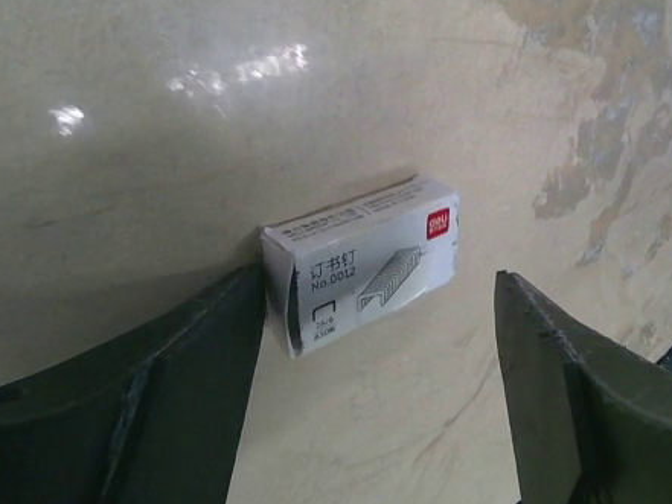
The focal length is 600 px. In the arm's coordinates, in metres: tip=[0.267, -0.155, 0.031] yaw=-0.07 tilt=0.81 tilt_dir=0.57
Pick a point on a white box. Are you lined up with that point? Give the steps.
White box: at (348, 262)
Going straight down, the gripper lands at: (363, 271)
Gap right in the picture ≈ -0.005 m
Gap up in the picture ≈ 0.004 m
Picture right, in the arm's axes = (cos(yaw), sin(yaw)) = (cos(-0.07), sin(-0.07)) = (0.998, -0.070)
Picture up, in the arm's axes = (-sin(yaw), cos(yaw)) = (0.070, 0.998)
Move = gap right × picture right + gap up × picture up = -0.005 × (0.998, -0.070) + 0.004 × (0.070, 0.998) = (-0.005, 0.004) m
Target = tip + move = (0.267, -0.155) + (-0.005, 0.004) = (0.262, -0.151) m
Length of the move = √((-0.005)² + 0.004²) = 0.006 m
Lined up (within 0.02 m)? 0.006 < 0.02, so yes
